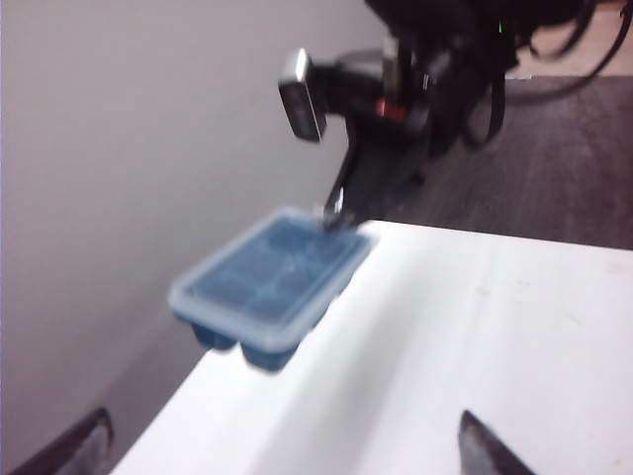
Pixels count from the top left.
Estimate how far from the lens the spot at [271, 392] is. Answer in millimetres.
Close to 398 mm.

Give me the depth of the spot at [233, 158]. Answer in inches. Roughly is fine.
Roughly 36 in from the viewpoint.

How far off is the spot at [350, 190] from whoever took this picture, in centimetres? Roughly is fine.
Depth: 28 cm.

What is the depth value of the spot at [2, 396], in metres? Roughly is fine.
Approximately 0.58 m.

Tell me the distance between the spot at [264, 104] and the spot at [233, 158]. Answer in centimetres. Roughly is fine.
roughly 15 cm

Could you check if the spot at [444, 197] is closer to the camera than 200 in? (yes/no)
Yes.

